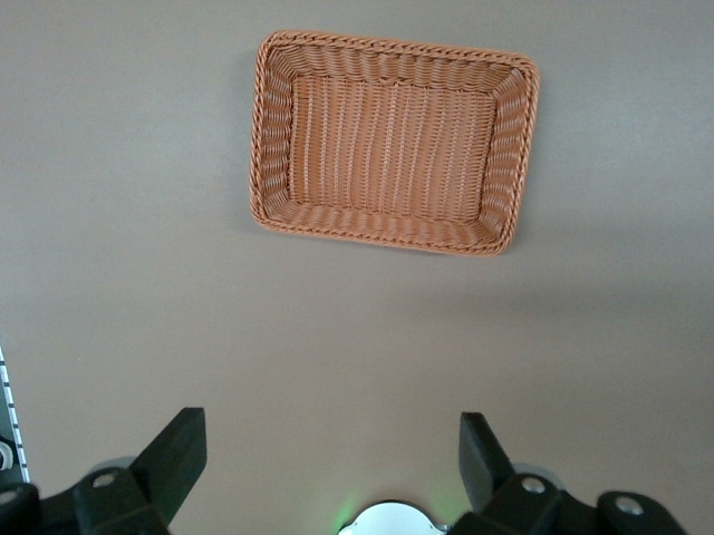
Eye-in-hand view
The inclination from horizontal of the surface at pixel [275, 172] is 67°.
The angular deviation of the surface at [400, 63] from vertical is 24°.
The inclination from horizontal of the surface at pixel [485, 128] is 3°.
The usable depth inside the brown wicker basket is 5.7cm.
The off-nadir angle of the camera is 13°.
